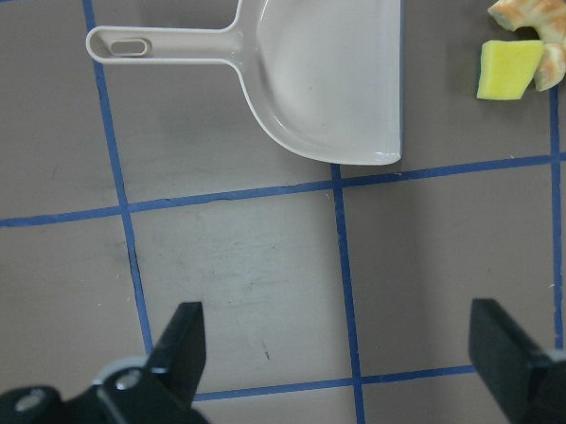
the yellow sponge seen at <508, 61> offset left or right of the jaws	18.4 centimeters right
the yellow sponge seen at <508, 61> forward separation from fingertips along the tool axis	31.4 centimeters
